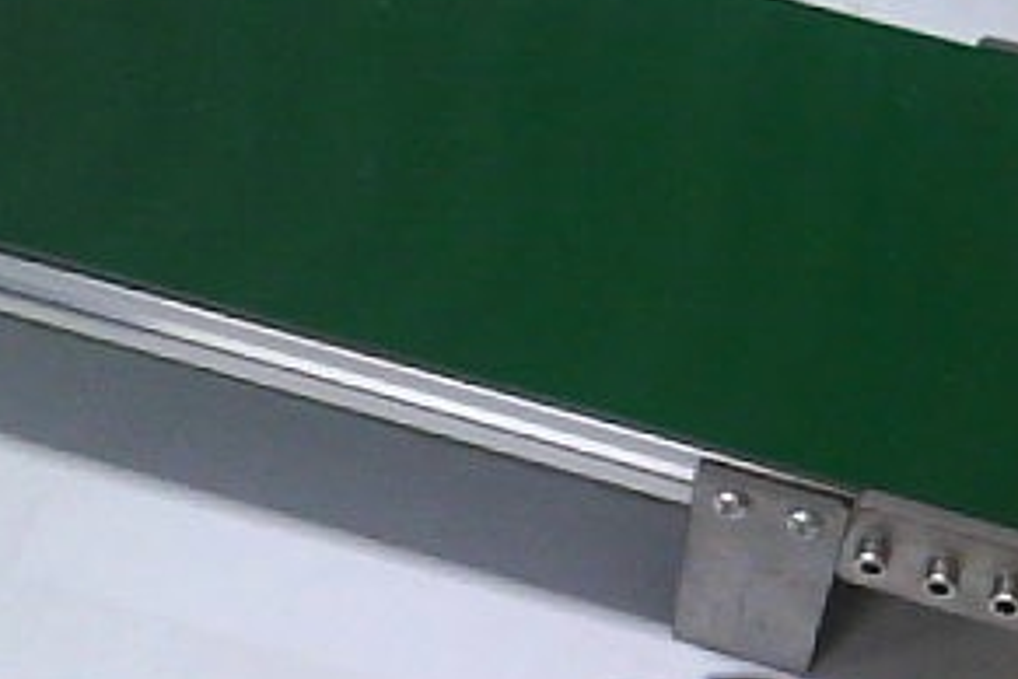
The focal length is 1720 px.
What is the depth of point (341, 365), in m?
0.365
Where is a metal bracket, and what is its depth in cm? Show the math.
Location: (767, 533)
Opposite edges: (687, 548), (830, 585)
Apparent size = √((830 - 687)² + (585 - 548)²) = 148 px
Real size ≈ 3.2 cm
Depth = focal length × real size / apparent size = 1720 × 3.2 / 148 = 37.2 cm
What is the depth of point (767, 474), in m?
0.354
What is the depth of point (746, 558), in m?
0.372
